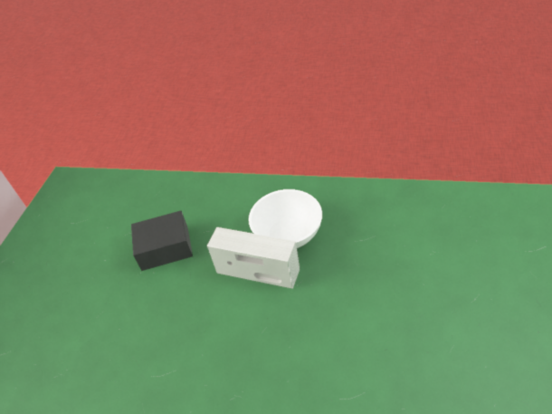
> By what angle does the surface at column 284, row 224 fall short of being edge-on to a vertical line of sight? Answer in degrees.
90
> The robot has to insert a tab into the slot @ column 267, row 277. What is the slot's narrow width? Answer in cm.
1.5
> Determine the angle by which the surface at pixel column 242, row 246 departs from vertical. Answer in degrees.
90
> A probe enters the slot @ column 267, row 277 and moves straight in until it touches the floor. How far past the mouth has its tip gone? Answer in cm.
0.5
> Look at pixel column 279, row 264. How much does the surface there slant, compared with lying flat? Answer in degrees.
90
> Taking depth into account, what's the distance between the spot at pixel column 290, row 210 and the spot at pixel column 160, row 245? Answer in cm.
17.9
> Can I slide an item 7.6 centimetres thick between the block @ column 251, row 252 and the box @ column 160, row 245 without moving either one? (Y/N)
N.
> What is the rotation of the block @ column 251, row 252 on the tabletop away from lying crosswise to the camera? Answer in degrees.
19
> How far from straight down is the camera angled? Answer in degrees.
44
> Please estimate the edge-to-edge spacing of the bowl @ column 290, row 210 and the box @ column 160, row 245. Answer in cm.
8.2
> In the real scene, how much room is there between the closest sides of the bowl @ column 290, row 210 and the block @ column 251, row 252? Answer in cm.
0.5
